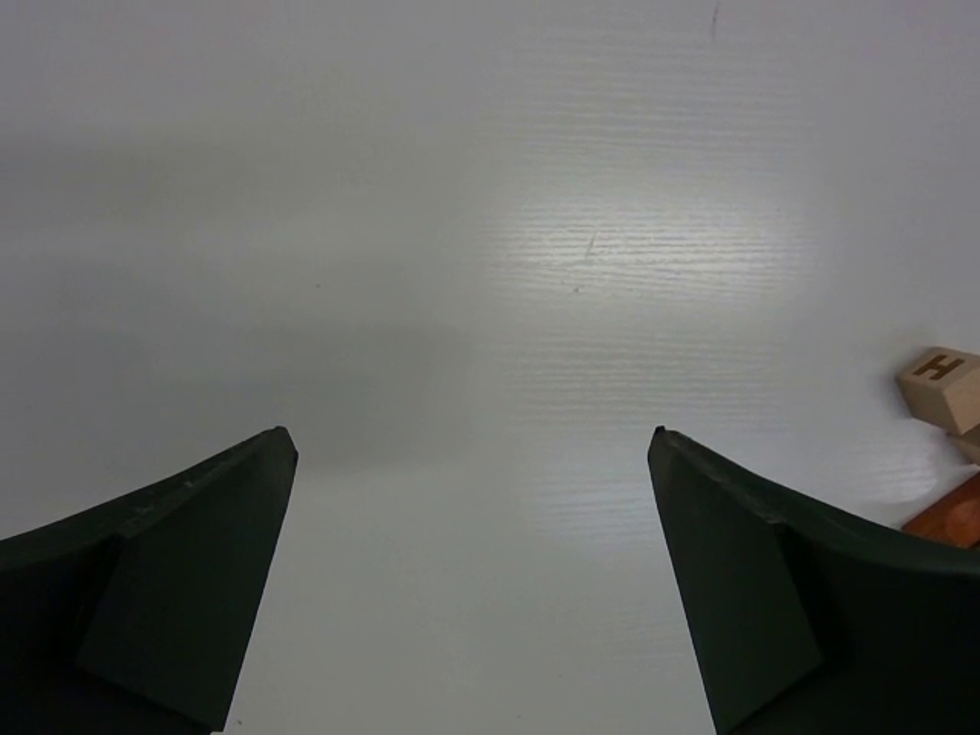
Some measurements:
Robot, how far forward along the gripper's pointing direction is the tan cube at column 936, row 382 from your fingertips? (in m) approximately 0.104 m
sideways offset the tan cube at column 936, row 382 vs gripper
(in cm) 23.0 cm to the right
